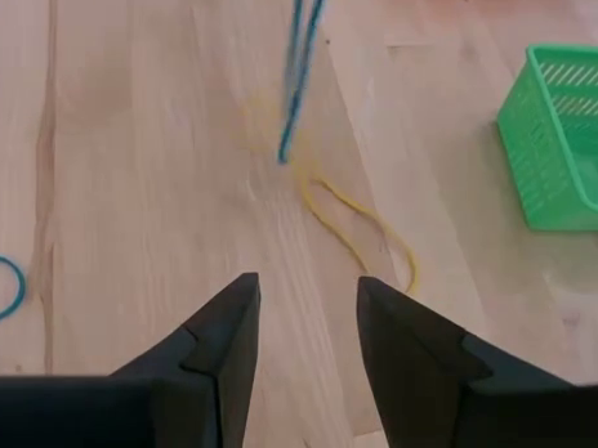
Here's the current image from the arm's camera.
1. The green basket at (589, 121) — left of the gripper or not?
No
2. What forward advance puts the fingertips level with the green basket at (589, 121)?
About 21.4 cm
